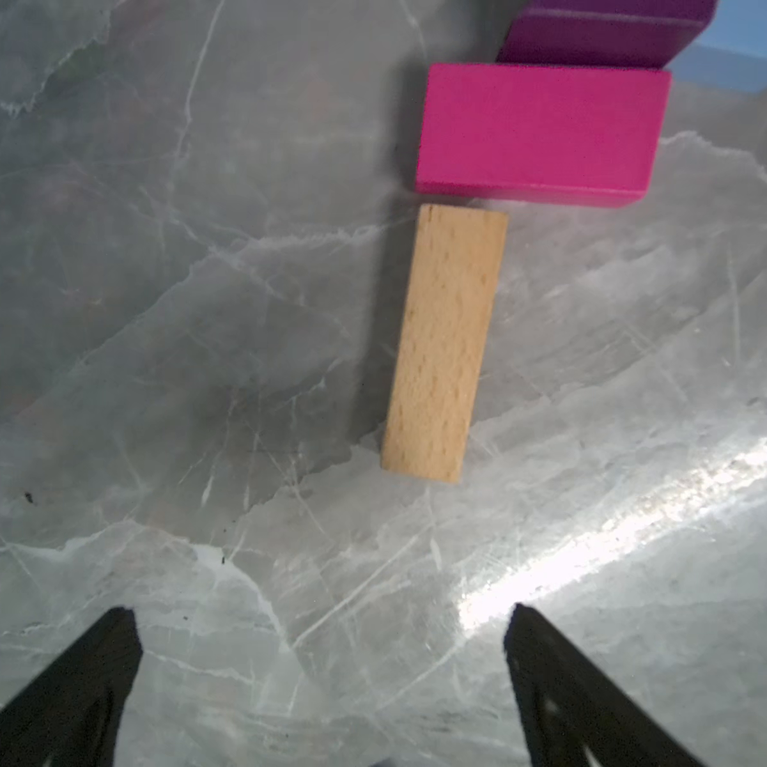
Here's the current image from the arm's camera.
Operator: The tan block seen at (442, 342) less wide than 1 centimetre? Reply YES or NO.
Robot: NO
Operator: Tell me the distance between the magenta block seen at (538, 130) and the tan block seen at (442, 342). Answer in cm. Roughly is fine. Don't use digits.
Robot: six centimetres
